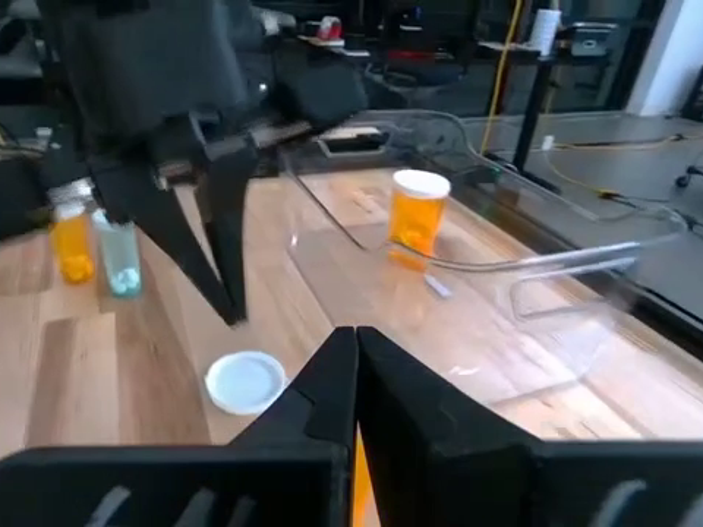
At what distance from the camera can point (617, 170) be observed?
132.22 inches

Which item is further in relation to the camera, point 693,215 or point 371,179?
point 693,215

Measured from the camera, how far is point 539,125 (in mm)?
3880

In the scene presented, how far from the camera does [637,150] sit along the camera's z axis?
12.549 ft

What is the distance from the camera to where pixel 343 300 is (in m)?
0.35

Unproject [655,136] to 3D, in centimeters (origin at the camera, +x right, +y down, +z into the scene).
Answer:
(250.5, -105.0, 410.6)

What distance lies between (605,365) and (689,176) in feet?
11.77

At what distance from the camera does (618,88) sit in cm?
453.6

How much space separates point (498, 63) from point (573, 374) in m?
2.38

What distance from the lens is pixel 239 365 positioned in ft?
0.92

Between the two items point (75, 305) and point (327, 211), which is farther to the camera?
point (327, 211)

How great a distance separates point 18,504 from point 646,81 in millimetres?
5378

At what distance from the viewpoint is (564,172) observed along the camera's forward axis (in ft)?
10.58

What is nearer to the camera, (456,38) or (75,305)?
(75,305)

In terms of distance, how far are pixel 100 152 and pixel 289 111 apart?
0.09m

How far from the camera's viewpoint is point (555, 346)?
1.056 feet

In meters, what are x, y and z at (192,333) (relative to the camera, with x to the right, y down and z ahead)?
(-0.103, 0.045, 0.301)

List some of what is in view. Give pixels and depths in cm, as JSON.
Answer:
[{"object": "white cap", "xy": [245, 379], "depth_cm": 27.0}]
